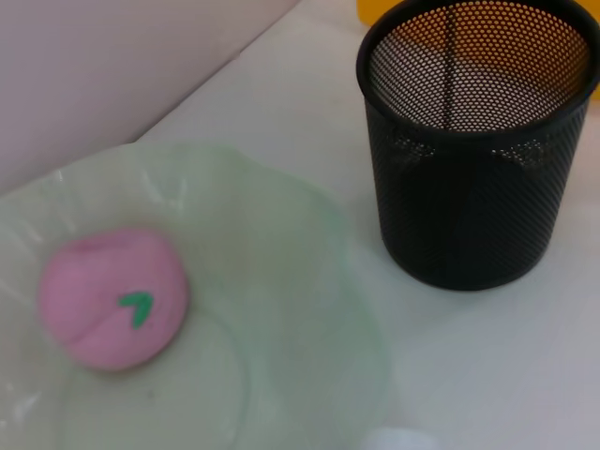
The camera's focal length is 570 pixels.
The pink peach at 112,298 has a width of 64 mm.
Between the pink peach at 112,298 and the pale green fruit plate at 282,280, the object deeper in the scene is the pale green fruit plate.
